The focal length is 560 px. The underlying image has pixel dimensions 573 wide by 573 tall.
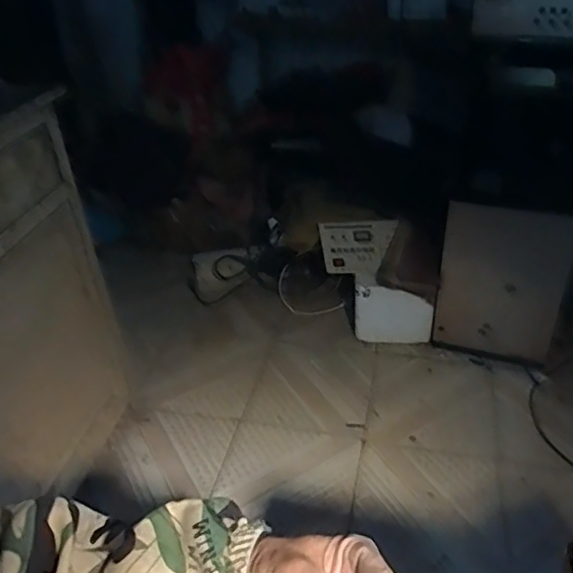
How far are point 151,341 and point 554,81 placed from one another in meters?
1.19

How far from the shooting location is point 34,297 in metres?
0.98

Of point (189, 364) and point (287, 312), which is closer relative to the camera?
point (189, 364)

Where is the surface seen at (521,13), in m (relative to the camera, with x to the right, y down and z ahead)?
(0.448, -0.520, 1.027)

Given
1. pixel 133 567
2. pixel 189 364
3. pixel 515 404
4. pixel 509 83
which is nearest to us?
pixel 133 567

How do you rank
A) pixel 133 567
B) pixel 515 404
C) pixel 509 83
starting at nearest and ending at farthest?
pixel 133 567, pixel 509 83, pixel 515 404

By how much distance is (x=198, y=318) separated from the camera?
1.70 m

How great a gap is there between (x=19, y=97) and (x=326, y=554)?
2.729 ft

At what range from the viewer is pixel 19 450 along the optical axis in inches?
33.91

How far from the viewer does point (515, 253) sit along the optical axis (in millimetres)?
1353

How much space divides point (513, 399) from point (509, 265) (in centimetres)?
32.7

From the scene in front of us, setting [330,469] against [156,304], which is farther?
[156,304]

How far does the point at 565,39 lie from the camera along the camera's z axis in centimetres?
105.0

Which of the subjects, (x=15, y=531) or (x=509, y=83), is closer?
(x=15, y=531)

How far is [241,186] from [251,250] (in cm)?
20.9

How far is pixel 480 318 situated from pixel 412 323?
17.7cm

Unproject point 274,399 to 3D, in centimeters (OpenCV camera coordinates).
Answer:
(-2.8, 28.3, 142.5)

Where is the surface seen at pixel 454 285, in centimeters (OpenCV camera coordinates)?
(44.3, -0.3, 145.6)

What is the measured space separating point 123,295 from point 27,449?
94.0cm

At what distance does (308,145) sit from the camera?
183.3 centimetres

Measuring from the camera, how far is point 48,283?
1033mm

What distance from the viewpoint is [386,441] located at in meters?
1.31

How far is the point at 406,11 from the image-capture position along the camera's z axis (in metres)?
1.53
